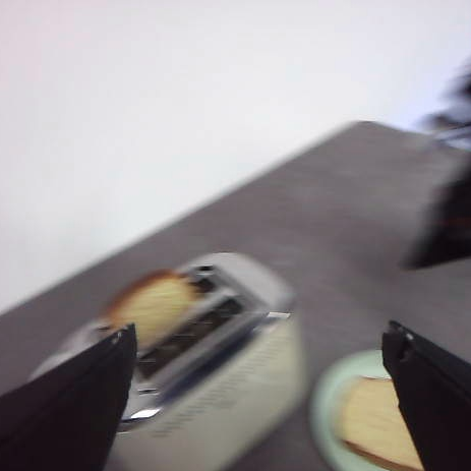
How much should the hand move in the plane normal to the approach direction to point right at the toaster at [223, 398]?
left by 1.6 in and down by 9.9 in
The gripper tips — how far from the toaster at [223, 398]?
roughly 15.3 in
